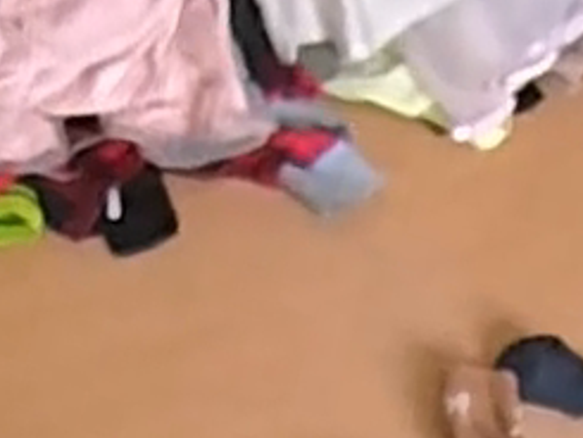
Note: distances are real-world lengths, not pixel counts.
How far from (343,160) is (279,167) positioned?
50mm

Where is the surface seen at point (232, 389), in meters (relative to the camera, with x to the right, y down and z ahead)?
(-0.041, 0.117, 1.039)

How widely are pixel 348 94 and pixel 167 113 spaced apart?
15.1 cm

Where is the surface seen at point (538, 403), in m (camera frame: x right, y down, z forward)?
(0.164, 0.123, 1.025)

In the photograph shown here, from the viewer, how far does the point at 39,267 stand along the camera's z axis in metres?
1.074

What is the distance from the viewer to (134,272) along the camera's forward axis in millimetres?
1086

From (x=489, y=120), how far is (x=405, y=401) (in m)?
0.249

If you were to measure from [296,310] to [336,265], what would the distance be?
4.9cm

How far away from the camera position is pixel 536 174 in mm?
1161

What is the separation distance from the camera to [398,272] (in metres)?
1.103

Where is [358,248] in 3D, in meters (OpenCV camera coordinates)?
(0.048, 0.022, 1.110)

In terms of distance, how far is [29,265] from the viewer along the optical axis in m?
1.074

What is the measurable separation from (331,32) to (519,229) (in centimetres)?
20.7

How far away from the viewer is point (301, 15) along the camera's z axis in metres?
1.148

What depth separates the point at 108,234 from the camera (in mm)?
1095

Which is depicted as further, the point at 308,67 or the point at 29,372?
the point at 308,67

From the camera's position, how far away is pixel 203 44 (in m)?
1.111

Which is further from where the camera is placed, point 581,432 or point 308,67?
point 308,67

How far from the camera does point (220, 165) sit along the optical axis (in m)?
1.123

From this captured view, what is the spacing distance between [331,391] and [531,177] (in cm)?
24.9
